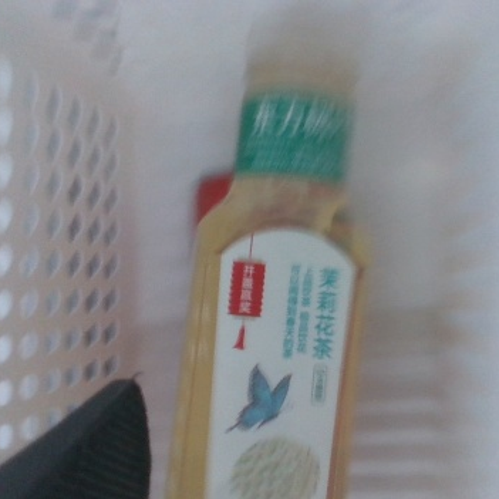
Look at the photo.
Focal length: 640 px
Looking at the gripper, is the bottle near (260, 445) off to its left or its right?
Should be left.

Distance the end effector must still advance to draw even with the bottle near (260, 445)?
82 mm forward.

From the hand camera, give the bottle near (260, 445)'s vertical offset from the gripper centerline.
Jog 67 mm down.

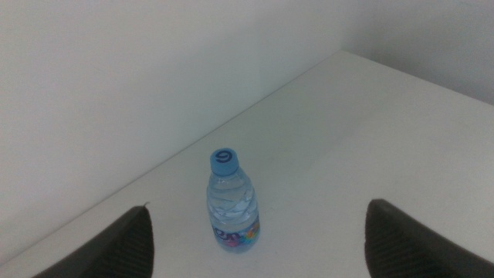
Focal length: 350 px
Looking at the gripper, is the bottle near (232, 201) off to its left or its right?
Should be left.

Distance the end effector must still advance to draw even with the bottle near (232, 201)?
254 mm forward.

